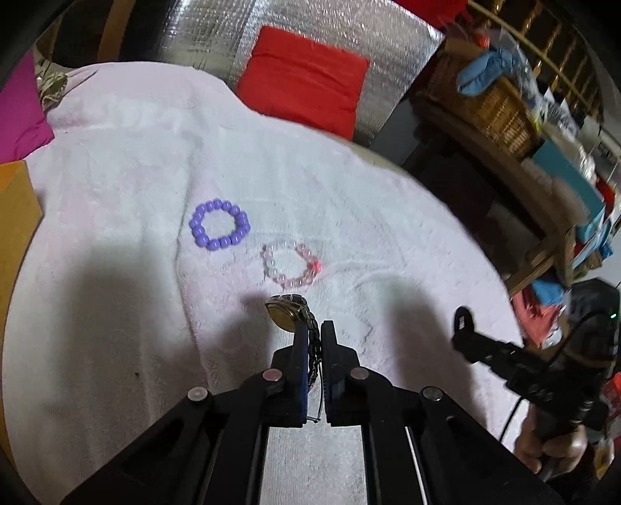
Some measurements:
1. what's the real distance the point at x=454, y=89 to the point at x=179, y=138
In mm, please. Answer in JSON.
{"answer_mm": 749}
2. Depth check: which is nearer the camera, the point at x=179, y=138 or the point at x=343, y=107? Answer in JSON.
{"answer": "point at x=179, y=138"}
3. How far off is the point at x=454, y=89 from whoever took this picture in mm? Answer in JSON.
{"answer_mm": 471}
4. Depth reading at the point at x=186, y=137 in mm? Answer in JSON.
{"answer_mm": 273}
